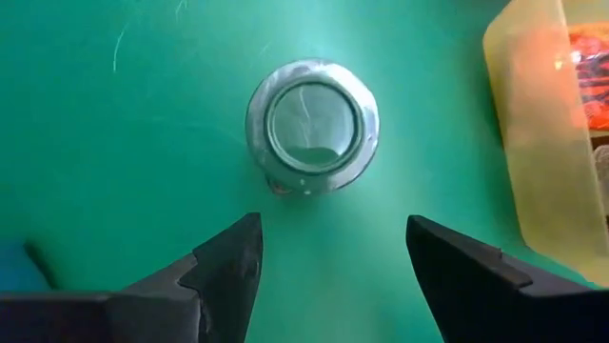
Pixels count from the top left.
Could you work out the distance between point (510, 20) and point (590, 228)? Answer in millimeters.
132

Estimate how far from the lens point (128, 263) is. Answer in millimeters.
205

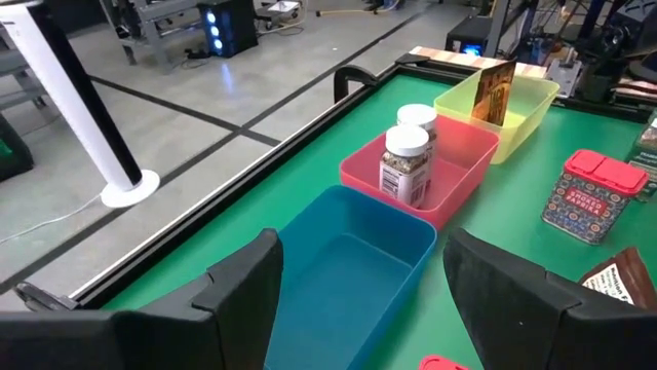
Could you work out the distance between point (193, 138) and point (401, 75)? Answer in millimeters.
1973

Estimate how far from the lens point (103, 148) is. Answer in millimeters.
1743

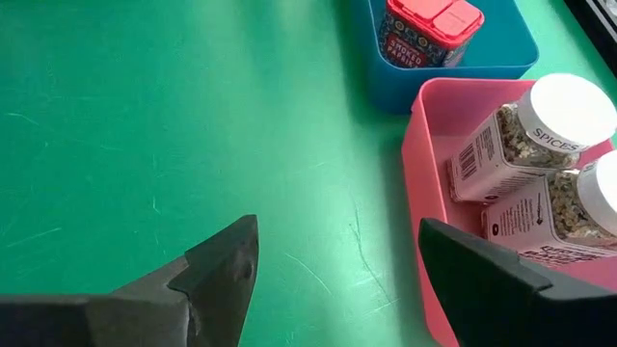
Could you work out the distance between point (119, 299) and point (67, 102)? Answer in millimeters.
331

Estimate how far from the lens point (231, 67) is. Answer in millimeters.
315

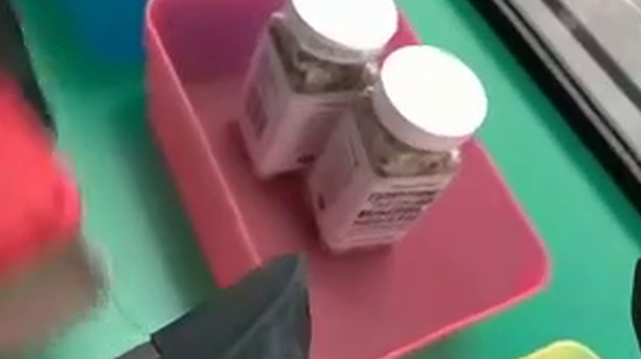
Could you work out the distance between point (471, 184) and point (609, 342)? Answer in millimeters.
137

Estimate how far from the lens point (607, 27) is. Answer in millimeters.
2192

